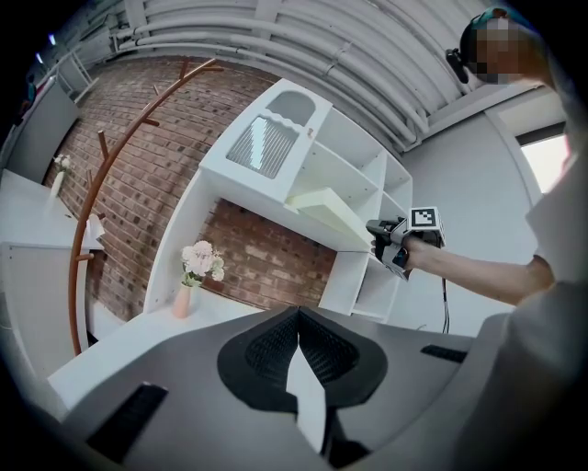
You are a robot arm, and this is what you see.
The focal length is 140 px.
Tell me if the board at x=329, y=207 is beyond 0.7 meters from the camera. Nope
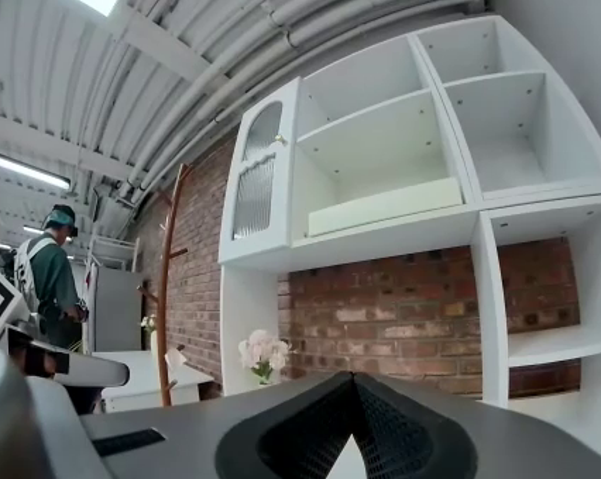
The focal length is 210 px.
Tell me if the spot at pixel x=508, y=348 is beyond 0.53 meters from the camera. Nope
